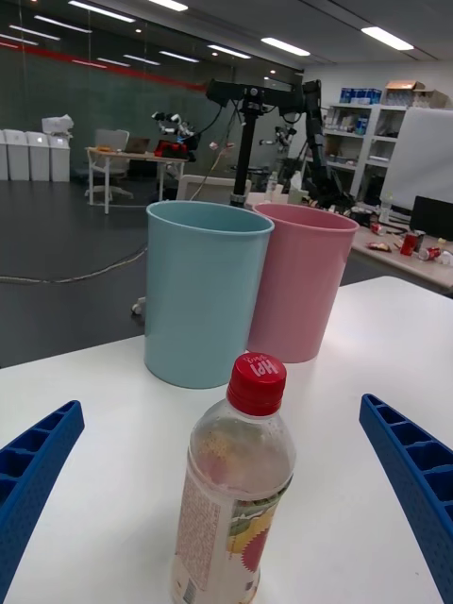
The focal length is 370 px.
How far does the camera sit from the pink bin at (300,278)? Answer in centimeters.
Approx. 53.0 cm.
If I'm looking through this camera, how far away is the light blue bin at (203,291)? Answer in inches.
Approx. 17.3 in.
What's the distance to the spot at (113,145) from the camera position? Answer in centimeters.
Approx. 506.6 cm.
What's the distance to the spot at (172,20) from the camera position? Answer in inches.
Approx. 243.9 in.
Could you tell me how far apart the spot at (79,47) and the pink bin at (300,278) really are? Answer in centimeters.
Approx. 720.8 cm.
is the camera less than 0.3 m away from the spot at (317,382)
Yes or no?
No.
